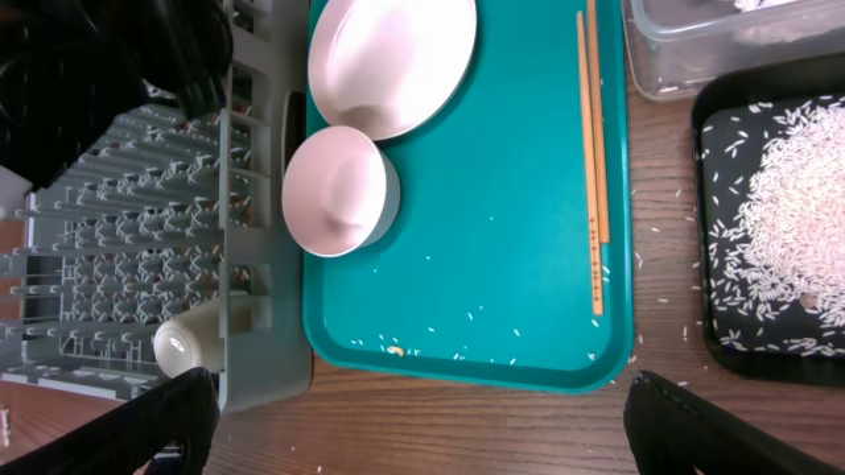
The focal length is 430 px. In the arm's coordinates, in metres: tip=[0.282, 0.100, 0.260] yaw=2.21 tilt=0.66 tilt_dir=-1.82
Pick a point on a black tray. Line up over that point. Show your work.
Black tray: pixel (806, 78)
Going straight down, the gripper lands at: (569, 302)
Error right in the picture ≈ 0.144 m
Error up in the picture ≈ 0.145 m
Picture right, in the arm's axes = (cos(yaw), sin(yaw)) = (cos(2.21), sin(2.21)) = (-0.597, 0.803)
Picture up, in the arm's axes = (-sin(yaw), cos(yaw)) = (-0.803, -0.597)
Move = error right × picture right + error up × picture up = 0.144 × (-0.597, 0.803) + 0.145 × (-0.803, -0.597) = (-0.202, 0.029) m
New position = tip + move = (0.282, 0.100) + (-0.202, 0.029) = (0.080, 0.129) m
Length of the move = √((-0.202)² + 0.029²) = 0.204 m
Lined up before the move (within 0.02 m)? 0.204 ≥ 0.02, so no
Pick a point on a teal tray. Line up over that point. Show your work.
Teal tray: pixel (473, 275)
Going straight down, the gripper lands at: (569, 302)
Error right in the picture ≈ -0.079 m
Error up in the picture ≈ 0.019 m
Picture right, in the arm's axes = (cos(yaw), sin(yaw)) = (cos(2.21), sin(2.21)) = (-0.597, 0.803)
Picture up, in the arm's axes = (-sin(yaw), cos(yaw)) = (-0.803, -0.597)
Move = error right × picture right + error up × picture up = -0.079 × (-0.597, 0.803) + 0.019 × (-0.803, -0.597) = (0.032, -0.075) m
New position = tip + move = (0.282, 0.100) + (0.032, -0.075) = (0.314, 0.025) m
Length of the move = √(0.032² + (-0.075)²) = 0.082 m
Lined up before the move (within 0.02 m)? 0.082 ≥ 0.02, so no
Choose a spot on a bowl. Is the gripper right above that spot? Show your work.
Bowl: pixel (341, 180)
Going straight down, the gripper lands at: (569, 302)
Error right in the picture ≈ -0.213 m
Error up in the picture ≈ 0.111 m
Picture right, in the arm's axes = (cos(yaw), sin(yaw)) = (cos(2.21), sin(2.21)) = (-0.597, 0.803)
Picture up, in the arm's axes = (-sin(yaw), cos(yaw)) = (-0.803, -0.597)
Move = error right × picture right + error up × picture up = -0.213 × (-0.597, 0.803) + 0.111 × (-0.803, -0.597) = (0.038, -0.237) m
New position = tip + move = (0.282, 0.100) + (0.038, -0.237) = (0.320, -0.137) m
Length of the move = √(0.038² + (-0.237)²) = 0.240 m
Lined up (within 0.02 m)? 0.240 ≥ 0.02, so no
